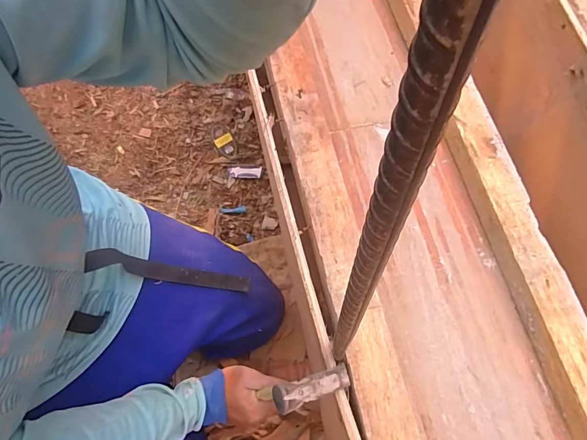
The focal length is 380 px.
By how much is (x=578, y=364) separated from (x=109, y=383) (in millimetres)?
582

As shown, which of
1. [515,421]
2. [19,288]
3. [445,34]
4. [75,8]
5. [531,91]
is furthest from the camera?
[531,91]

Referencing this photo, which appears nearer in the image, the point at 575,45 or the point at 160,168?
the point at 575,45

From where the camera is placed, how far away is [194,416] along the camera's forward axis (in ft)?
1.583

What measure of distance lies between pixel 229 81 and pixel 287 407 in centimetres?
79.7

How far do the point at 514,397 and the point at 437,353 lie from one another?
0.101 metres

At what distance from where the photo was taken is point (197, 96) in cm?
93.7

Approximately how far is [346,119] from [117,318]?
0.442 meters

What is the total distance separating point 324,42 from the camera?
0.641 meters

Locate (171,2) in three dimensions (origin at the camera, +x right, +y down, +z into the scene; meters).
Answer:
(-0.065, -0.117, 0.203)

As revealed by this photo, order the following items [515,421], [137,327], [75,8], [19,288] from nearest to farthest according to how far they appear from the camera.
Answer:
[75,8], [19,288], [515,421], [137,327]

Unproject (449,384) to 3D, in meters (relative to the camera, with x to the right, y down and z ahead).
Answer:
(0.189, 0.198, 0.457)

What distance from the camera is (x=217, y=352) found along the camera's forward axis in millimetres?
661

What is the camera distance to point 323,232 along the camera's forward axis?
0.484 m

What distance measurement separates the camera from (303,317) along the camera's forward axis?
73.6 cm

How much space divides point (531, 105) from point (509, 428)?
497mm

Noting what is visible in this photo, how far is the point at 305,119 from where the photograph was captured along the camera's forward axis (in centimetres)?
54.5

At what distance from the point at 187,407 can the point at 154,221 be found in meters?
0.264

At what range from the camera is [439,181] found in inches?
21.78

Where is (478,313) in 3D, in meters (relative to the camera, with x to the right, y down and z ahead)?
(0.240, 0.121, 0.491)

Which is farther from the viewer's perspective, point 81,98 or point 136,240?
point 81,98

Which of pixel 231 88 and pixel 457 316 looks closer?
pixel 457 316

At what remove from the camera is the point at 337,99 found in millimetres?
602
